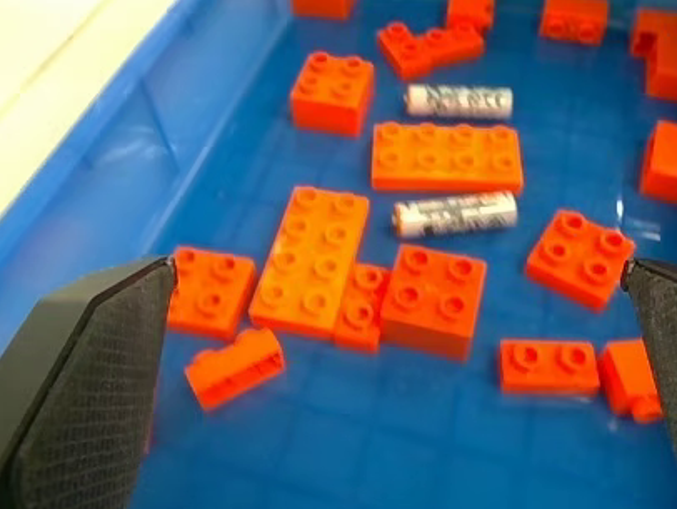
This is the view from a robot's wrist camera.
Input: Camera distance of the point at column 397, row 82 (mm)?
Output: 304 mm
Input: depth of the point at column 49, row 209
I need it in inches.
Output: 7.7 in
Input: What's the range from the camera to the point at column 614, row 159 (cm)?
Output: 27.4 cm
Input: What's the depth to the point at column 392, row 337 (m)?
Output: 0.221 m
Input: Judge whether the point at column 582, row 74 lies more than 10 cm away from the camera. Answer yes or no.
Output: Yes
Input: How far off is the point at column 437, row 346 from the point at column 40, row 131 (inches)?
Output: 8.1 in
